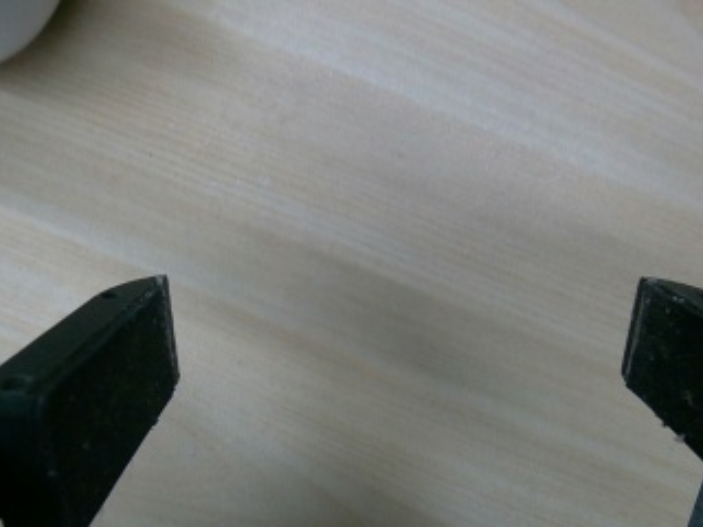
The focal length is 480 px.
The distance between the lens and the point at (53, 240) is 15.1 centimeters.
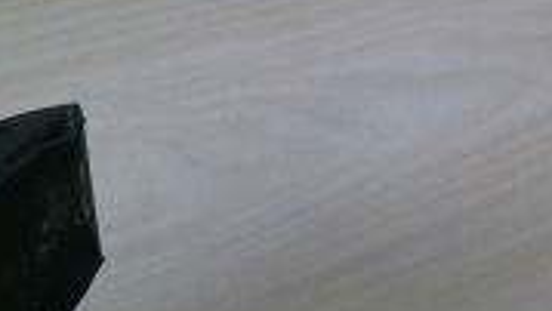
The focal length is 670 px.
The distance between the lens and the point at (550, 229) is 20.1 centimeters.
